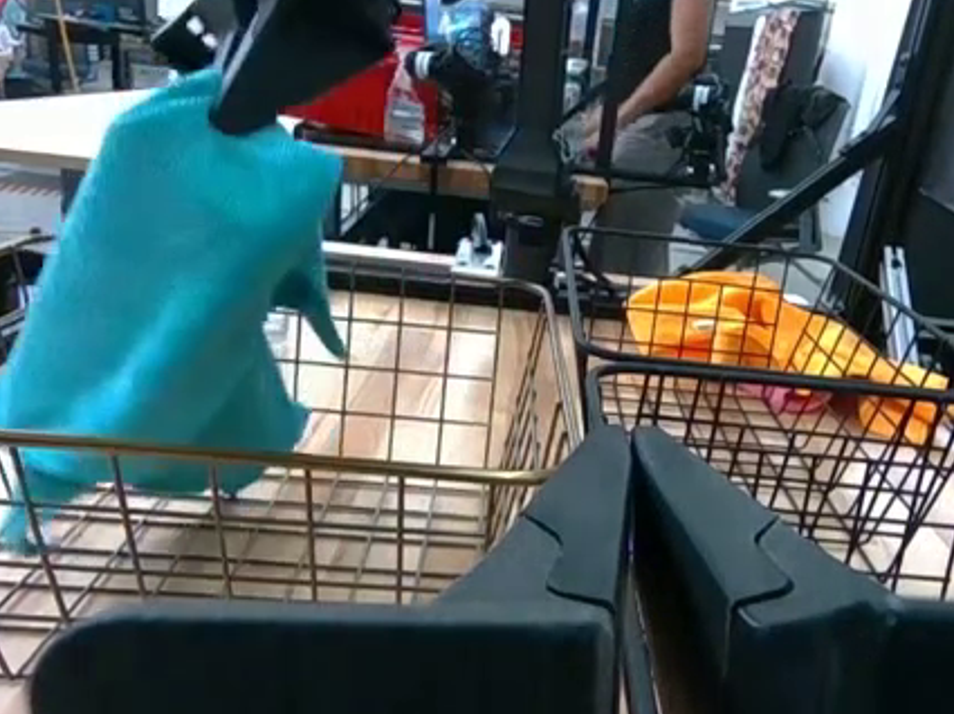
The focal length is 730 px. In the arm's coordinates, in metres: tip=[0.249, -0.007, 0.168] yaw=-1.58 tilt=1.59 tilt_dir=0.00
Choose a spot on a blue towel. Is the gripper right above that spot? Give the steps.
Blue towel: at (142, 364)
Spot straight below the gripper: below the image
Offset right in the image ~ -0.168 m
Offset up in the image ~ 0.159 m
Image right, in the arm's axes = (cos(yaw), sin(yaw)) = (cos(-1.58), sin(-1.58)) = (-0.009, -1.000)
Image up, in the arm's axes = (-sin(yaw), cos(yaw)) = (1.000, -0.009)
Move = offset right * image right + offset up * image up = -0.168 * (-0.009, -1.000) + 0.159 * (1.000, -0.009) = (0.161, 0.167) m
Goal = tip + move = (0.249, -0.007) + (0.161, 0.167) = (0.410, 0.160) m
Length of the move = sqrt(0.161**2 + 0.167**2) = 0.232 m
Lined up (within 0.02 m)? 0.232 >= 0.02, so no
